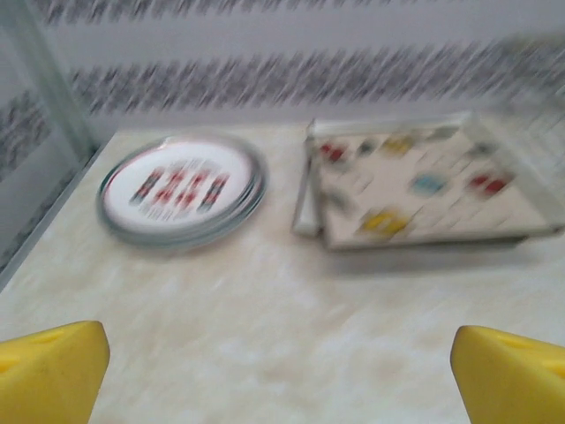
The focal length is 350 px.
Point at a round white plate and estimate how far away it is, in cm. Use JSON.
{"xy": [183, 181], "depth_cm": 42.1}
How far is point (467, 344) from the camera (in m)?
0.087
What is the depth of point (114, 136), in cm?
57.3
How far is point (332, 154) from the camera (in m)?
0.428
